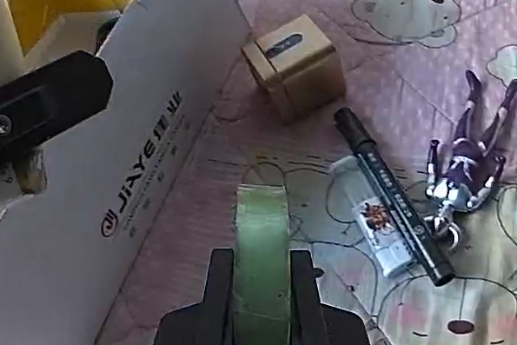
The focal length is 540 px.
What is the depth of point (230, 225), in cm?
33.3
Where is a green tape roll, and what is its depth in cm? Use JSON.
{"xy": [260, 214], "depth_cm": 10.7}
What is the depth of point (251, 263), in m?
0.10
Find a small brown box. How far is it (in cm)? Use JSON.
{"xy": [294, 61], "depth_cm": 33.4}
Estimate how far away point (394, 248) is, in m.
0.28
